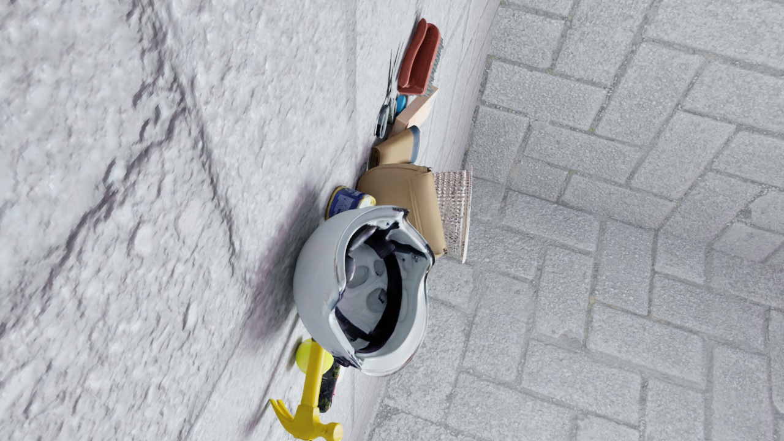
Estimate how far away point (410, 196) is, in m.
0.99
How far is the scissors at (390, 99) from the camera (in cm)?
103.2
